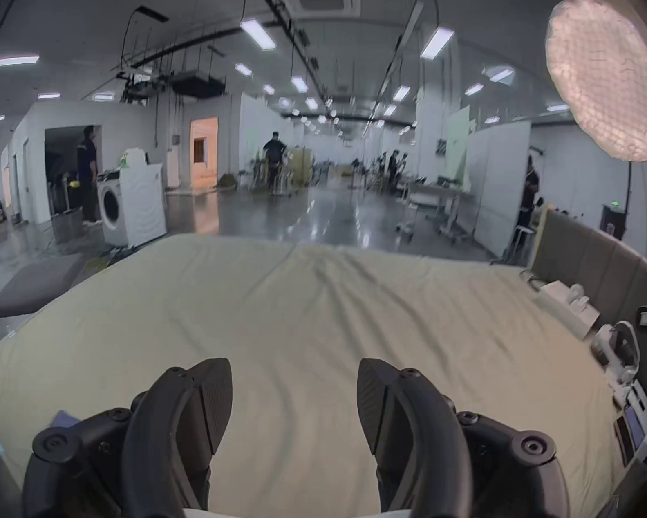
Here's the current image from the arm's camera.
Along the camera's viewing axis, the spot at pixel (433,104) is 462.3 cm out.
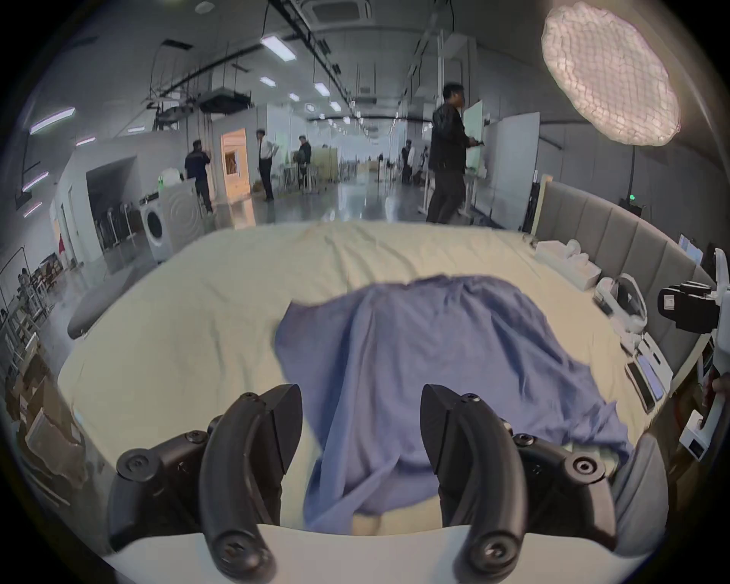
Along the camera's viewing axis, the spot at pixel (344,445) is 22.3 cm out.
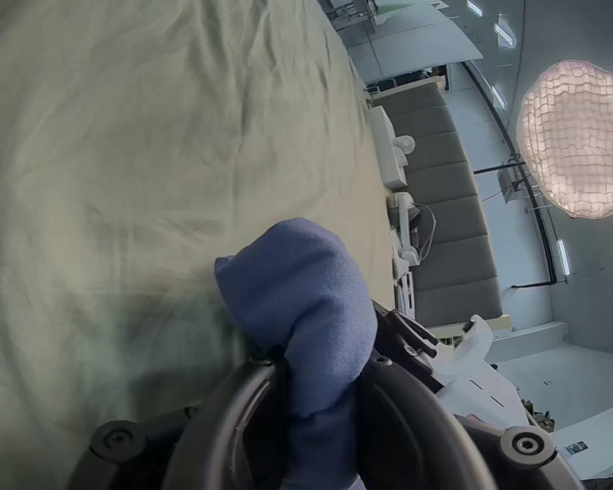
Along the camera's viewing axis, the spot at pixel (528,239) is 416.7 cm out.
